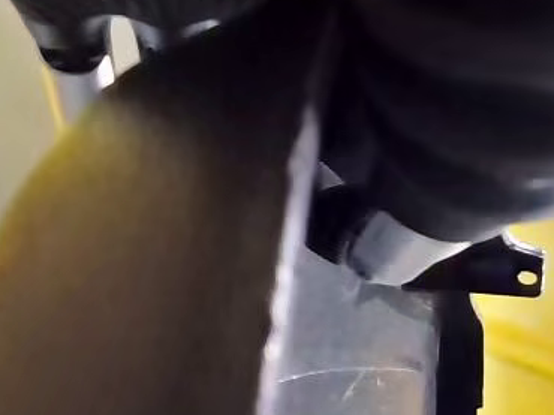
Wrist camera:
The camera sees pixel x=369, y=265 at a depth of 10cm.
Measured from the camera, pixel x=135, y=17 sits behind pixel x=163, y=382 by 3cm.
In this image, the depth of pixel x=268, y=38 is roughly 6cm.
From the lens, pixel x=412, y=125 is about 6cm away.
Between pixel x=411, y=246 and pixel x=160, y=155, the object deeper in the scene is pixel x=411, y=246.
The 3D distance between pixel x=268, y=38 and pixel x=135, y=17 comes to 2cm.
